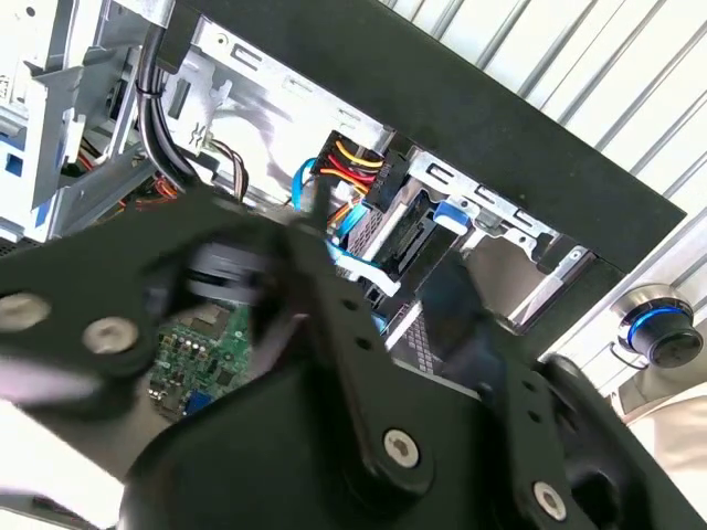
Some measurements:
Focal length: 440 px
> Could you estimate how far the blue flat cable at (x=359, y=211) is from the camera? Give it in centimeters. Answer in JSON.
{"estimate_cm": 29.4}
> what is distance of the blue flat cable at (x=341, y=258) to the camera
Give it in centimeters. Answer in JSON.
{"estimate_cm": 21.4}
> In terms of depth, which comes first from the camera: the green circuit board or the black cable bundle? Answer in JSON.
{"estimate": "black cable bundle"}
